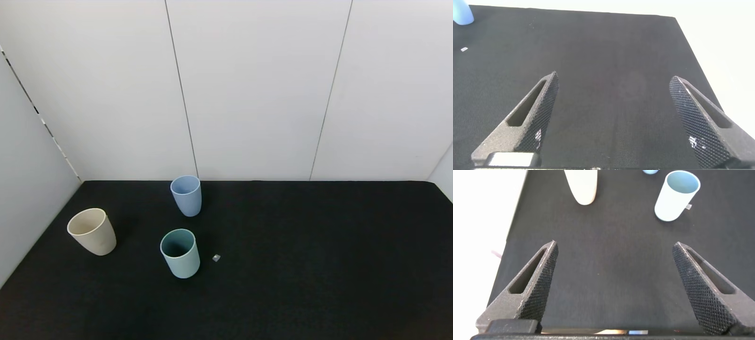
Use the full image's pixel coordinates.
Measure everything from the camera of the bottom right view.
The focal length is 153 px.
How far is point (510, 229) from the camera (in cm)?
40.3
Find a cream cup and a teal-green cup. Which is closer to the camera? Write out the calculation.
Cream cup: at (581, 187), depth: about 36.8 cm
Teal-green cup: at (675, 196), depth: about 31.3 cm
Depths: 31.3 < 36.8
Answer: teal-green cup
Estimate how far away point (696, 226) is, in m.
0.387
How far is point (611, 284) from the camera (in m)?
0.331
